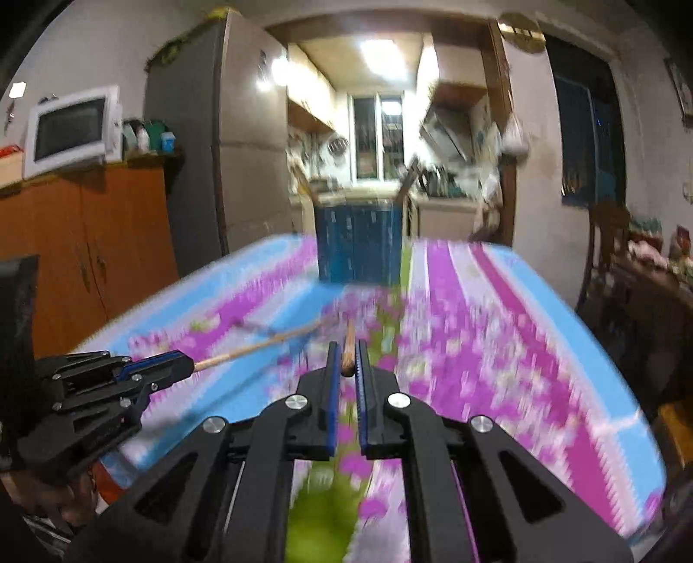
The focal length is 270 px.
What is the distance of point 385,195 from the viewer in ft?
10.04

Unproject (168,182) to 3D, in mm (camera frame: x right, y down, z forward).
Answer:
(-818, -474, 942)

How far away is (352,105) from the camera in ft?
10.27

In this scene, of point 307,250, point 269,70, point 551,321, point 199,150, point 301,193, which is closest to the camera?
point 551,321

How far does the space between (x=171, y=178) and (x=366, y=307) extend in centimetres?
111.4

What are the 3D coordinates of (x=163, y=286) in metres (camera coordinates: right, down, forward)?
(-0.770, -0.002, 0.918)

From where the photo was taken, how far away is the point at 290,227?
4.821 feet

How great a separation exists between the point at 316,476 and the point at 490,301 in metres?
0.37

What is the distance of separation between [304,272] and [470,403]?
1.349 feet

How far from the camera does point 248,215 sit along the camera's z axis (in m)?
1.08

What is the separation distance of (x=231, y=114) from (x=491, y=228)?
152.4 cm

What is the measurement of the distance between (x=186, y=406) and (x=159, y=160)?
103.5 cm

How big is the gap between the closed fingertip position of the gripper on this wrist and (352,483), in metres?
0.10

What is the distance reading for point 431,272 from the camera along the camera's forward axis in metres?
0.52

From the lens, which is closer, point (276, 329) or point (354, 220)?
point (276, 329)

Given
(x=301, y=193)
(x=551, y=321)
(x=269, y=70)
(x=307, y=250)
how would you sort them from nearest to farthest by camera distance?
1. (x=551, y=321)
2. (x=307, y=250)
3. (x=269, y=70)
4. (x=301, y=193)

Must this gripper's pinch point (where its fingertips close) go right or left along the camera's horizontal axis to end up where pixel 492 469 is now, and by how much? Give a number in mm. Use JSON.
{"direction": "right", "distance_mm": 34}

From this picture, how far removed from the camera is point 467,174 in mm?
2222

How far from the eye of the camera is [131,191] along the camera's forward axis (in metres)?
0.69

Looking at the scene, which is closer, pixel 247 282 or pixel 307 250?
pixel 247 282

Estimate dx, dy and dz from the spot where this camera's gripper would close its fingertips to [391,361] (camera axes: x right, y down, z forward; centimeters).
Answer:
(4.5, 4.3, 14.3)

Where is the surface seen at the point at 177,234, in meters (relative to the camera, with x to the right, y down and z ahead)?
(-0.780, -0.239, 1.018)

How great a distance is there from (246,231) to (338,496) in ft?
3.65

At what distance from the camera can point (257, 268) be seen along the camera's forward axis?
578mm

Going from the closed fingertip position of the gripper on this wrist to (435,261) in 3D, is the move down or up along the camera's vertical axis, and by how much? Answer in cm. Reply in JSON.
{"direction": "up", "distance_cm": 9.4}

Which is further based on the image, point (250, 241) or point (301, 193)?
point (301, 193)

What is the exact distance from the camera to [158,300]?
42.9 cm
